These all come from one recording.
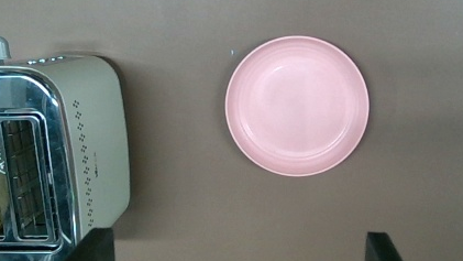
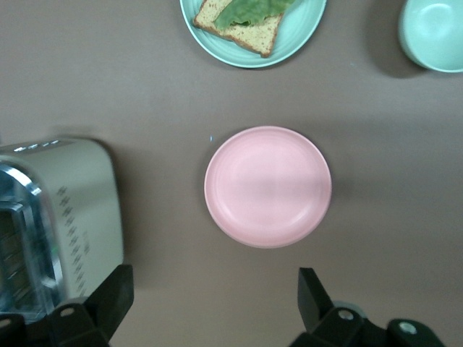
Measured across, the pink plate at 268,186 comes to 0.203 m.
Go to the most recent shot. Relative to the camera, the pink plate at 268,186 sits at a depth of 0.466 m.
